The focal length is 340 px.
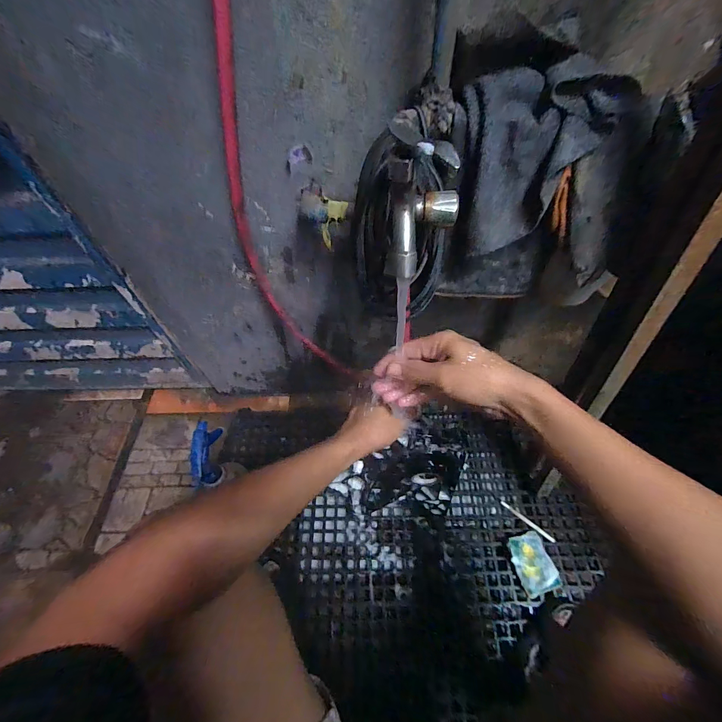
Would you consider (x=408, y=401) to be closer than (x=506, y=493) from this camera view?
Yes

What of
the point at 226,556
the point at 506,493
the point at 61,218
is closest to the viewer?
the point at 226,556

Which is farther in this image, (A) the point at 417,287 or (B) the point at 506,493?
(B) the point at 506,493

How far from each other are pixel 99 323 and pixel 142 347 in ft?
0.341

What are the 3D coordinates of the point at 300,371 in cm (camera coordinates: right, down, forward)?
(-16.2, 2.8, 91.9)

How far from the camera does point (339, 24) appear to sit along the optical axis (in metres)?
0.344

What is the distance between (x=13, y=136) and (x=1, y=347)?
0.618m

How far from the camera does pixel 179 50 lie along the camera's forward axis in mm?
352

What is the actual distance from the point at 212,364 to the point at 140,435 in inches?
11.45

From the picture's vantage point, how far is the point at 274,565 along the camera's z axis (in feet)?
2.187

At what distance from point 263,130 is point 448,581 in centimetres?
81.1

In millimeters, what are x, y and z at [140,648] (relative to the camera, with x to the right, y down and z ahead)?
(-131, 171, 204)

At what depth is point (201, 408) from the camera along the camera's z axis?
941 millimetres

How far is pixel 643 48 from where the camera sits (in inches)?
13.91

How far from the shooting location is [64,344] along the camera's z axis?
81.3 centimetres

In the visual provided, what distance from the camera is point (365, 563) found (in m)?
0.696

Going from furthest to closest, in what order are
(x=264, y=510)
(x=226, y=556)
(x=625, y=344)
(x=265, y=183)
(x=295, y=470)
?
(x=265, y=183) > (x=625, y=344) > (x=295, y=470) > (x=264, y=510) > (x=226, y=556)

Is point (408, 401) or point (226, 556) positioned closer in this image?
point (226, 556)

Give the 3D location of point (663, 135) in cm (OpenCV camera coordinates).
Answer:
(29.2, -21.8, 33.1)

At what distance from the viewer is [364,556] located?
0.704 m

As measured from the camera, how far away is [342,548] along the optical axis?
0.714m

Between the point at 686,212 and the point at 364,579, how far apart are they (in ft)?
2.418

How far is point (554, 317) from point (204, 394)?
872 mm
